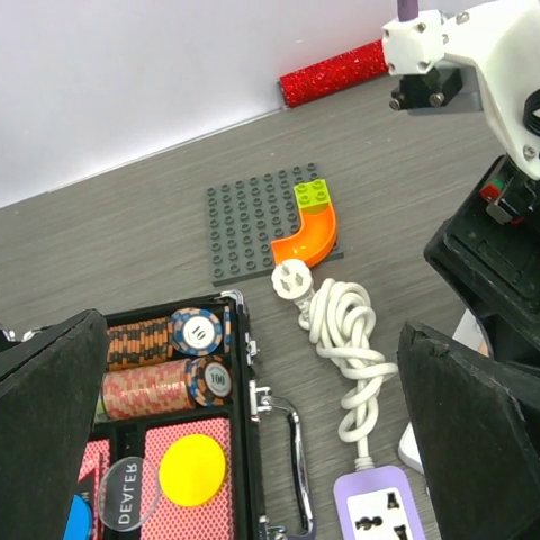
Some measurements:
* **the white plug seen at column 291, row 276 span across:** 0.03 metres
* **less depth (the purple power strip seen at column 384, row 478 vs the white plug seen at column 291, row 276):** the purple power strip
